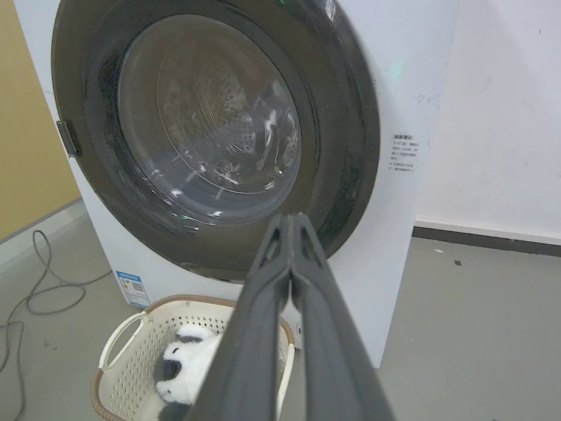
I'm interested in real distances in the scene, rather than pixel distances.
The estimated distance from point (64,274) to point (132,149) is 65 centimetres.
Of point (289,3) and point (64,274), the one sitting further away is point (64,274).
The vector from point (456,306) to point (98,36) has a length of 90 centimetres.
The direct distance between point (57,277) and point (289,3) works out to 100 centimetres.
